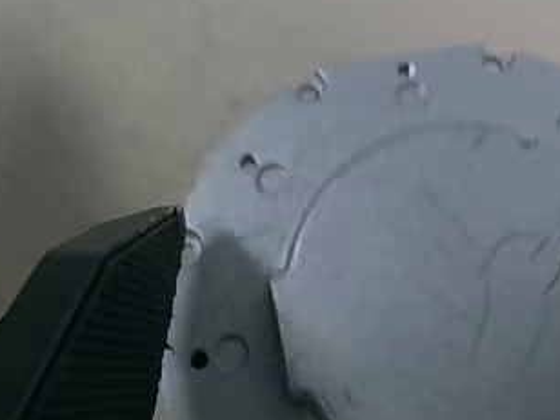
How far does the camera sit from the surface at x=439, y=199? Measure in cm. 10.0 centimeters
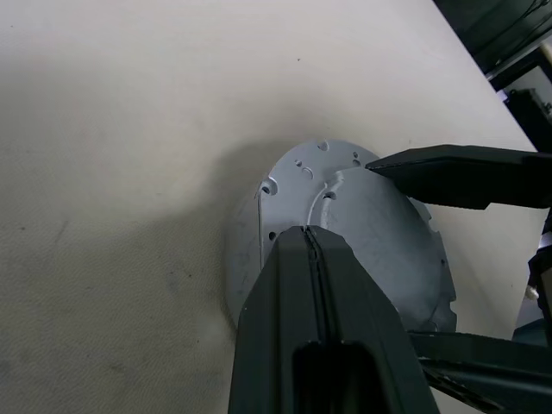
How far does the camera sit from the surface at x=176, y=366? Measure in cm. 10.1 centimeters
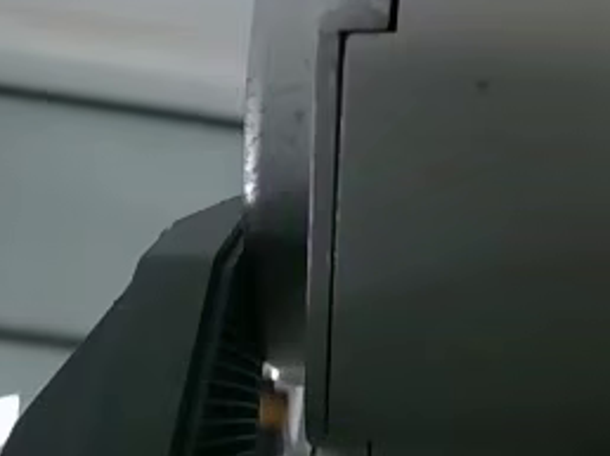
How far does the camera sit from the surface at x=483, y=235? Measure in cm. 6.5 centimeters
